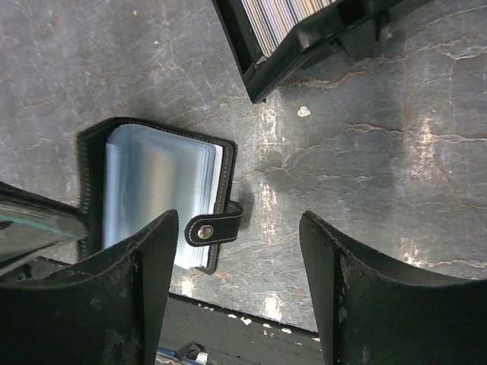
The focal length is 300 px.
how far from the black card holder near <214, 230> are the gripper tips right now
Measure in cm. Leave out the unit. 3.9
